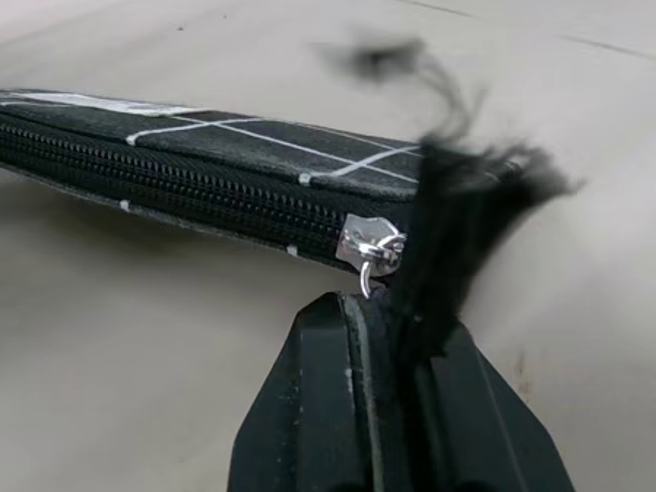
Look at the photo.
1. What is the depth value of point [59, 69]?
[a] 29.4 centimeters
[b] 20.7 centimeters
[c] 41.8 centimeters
[a] 29.4 centimeters
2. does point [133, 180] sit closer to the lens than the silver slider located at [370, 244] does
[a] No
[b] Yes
[a] No
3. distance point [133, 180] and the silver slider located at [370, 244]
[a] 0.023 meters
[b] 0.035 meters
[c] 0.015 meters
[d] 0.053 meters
[d] 0.053 meters
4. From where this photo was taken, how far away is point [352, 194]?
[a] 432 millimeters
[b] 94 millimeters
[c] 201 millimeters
[b] 94 millimeters
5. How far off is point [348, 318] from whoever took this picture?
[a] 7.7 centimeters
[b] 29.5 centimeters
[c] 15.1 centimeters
[a] 7.7 centimeters
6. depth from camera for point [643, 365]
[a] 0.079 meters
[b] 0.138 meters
[b] 0.138 meters
